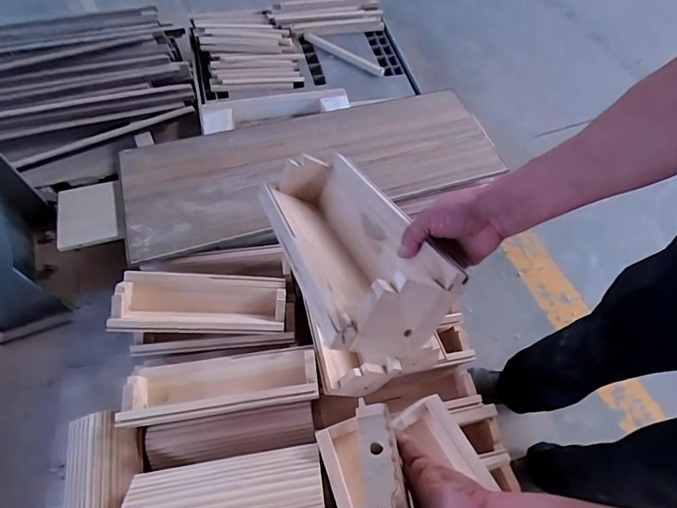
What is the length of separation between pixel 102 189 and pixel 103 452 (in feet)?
2.013

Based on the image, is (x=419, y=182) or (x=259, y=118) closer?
(x=419, y=182)

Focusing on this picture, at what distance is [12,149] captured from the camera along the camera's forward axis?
123.9 centimetres

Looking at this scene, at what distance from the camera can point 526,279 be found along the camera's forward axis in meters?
1.284

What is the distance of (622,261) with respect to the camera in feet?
4.092

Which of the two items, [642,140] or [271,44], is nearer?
[642,140]

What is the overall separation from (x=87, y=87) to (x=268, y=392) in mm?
1122

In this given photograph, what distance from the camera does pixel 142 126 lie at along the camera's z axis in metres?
1.344

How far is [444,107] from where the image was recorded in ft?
4.381

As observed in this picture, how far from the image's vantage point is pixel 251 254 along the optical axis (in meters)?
1.084

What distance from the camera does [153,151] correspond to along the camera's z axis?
1146 millimetres

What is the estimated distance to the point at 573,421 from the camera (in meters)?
1.097

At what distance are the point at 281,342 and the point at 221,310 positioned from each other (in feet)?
0.537

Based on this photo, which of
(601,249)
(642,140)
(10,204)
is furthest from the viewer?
(601,249)

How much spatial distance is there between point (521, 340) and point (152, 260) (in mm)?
1020

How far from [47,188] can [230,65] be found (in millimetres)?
663

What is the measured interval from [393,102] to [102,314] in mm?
1035

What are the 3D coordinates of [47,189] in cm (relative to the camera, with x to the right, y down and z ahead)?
(-82.6, -18.4, 124.7)

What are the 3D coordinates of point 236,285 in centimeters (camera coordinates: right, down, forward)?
(-24.3, 7.5, 102.1)

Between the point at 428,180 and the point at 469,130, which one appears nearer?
the point at 428,180

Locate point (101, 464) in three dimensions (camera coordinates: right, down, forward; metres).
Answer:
(-0.437, 0.390, 0.806)

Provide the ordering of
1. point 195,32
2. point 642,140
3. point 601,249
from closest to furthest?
1. point 642,140
2. point 601,249
3. point 195,32

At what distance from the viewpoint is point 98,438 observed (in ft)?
2.699
